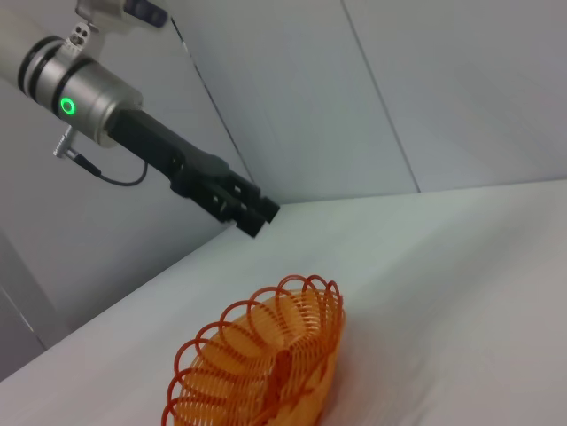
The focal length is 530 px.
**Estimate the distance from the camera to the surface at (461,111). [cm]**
57 cm

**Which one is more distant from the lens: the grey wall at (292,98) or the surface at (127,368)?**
The grey wall at (292,98)

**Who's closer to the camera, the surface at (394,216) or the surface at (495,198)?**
The surface at (495,198)

